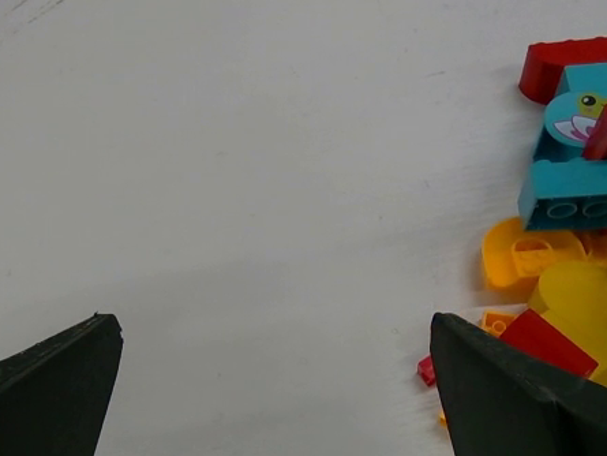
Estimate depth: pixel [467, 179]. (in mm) Close to 312 millimetres.
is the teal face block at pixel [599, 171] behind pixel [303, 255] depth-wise nope
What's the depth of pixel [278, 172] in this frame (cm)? 33.7 centimetres.
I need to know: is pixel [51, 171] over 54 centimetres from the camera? nope
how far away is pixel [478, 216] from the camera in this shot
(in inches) Maybe 11.7 inches.
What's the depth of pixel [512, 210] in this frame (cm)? It's roughly 29.7 centimetres from the lens.
